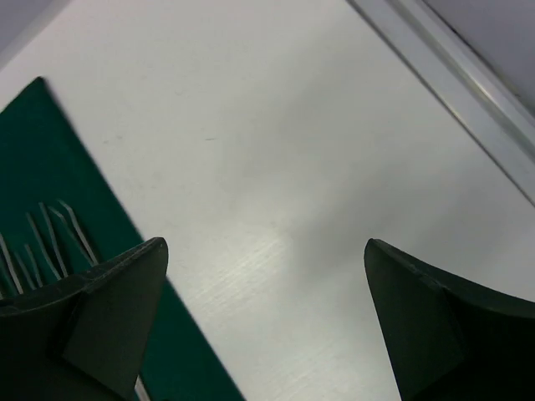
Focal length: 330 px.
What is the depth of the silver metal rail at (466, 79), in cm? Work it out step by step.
Real span ≈ 4.7 cm
Endpoints: (441, 102), (483, 64)
Span in pixels = √((483 − 441)² + (102 − 64)²) = 57 px
Depth = focal length × real span ÷ span in pixels = 330 × 4.7 ÷ 57 = 27.2 cm
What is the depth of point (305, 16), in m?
0.311
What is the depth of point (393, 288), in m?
0.113
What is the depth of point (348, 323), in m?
0.280
